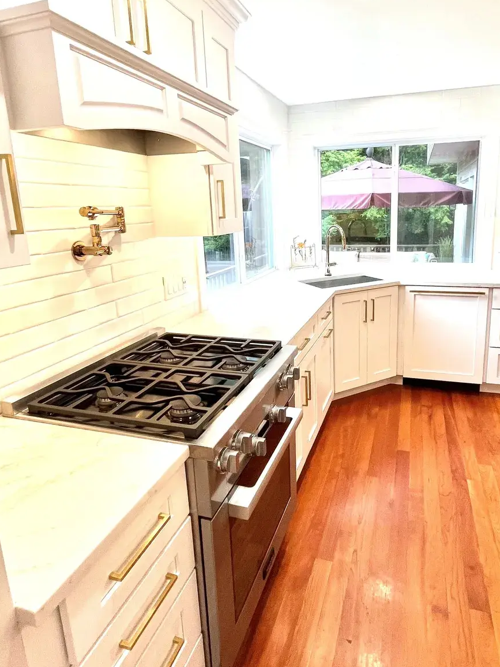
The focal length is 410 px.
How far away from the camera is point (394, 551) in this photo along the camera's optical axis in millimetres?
1816

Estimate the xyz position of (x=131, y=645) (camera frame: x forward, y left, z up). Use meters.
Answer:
(0.91, 0.22, -0.61)

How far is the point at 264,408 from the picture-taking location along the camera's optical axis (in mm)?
1370

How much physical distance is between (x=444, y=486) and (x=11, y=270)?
7.20ft

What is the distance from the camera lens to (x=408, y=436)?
104 inches

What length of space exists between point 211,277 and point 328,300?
78cm

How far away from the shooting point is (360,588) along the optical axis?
5.50ft

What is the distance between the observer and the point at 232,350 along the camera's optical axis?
5.28 ft

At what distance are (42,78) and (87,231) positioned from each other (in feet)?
2.09

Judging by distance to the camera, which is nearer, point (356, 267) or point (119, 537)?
point (119, 537)

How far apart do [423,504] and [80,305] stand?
1.84 meters

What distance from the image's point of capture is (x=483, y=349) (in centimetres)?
297

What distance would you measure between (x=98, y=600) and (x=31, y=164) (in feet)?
3.71

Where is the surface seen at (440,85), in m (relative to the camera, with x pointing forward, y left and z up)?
(2.87, -1.51, 1.97)

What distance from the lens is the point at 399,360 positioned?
325 centimetres

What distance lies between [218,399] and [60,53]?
3.02 feet

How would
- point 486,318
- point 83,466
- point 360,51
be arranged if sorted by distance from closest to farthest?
1. point 83,466
2. point 360,51
3. point 486,318

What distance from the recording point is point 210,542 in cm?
114

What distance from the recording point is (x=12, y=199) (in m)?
0.88

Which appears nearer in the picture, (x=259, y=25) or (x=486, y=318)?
(x=259, y=25)

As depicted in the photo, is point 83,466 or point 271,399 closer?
point 83,466

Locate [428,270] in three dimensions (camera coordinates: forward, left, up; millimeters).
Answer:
(3369, -1581, 567)

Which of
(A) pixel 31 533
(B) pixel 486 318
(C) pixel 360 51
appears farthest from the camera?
(B) pixel 486 318
